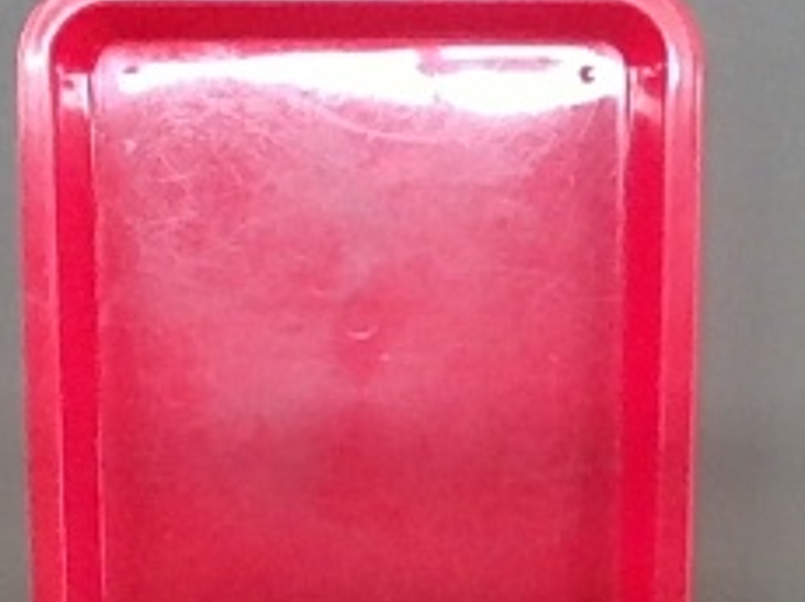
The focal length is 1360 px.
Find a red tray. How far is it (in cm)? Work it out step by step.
Pixel: (54, 414)
Edge pixels: (26, 384), (694, 384)
Size in the image = 694 − 26 = 668 px
Actual size ≈ 26.5 cm
Distance from the camera = focal length × actual size ÷ size in the image = 1360 × 26.5 ÷ 668 = 54.0 cm
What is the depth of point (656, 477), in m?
0.55
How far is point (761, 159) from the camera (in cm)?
55.2
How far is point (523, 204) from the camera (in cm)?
55.4
